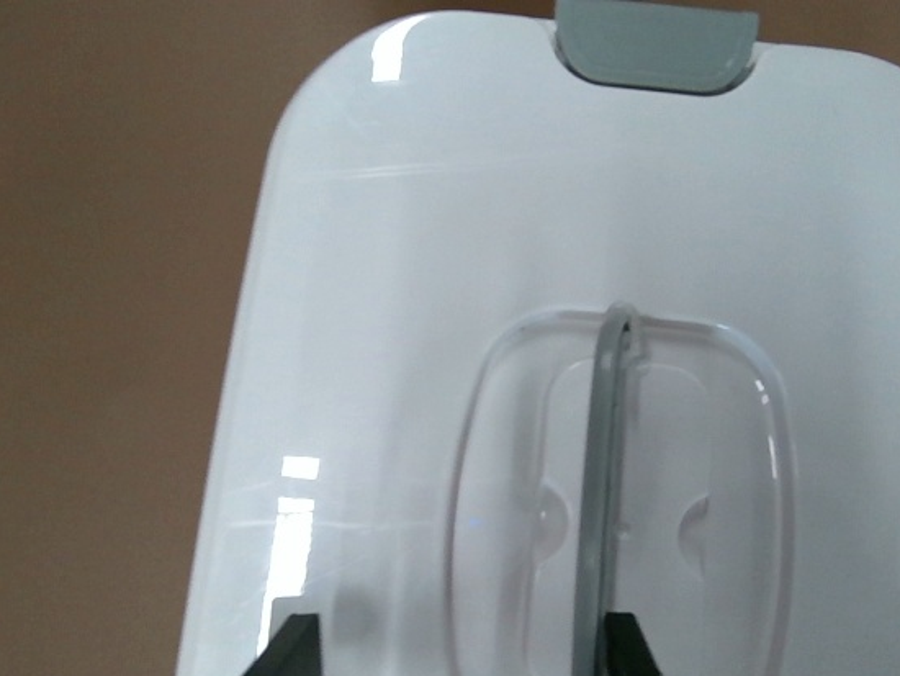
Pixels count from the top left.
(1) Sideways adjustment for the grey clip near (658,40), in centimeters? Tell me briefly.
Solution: From here, 6.8 cm to the right.
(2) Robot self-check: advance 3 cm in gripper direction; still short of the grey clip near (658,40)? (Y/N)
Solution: Y
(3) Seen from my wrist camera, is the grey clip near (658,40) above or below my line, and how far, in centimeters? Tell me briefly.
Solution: Just 18.7 cm up.
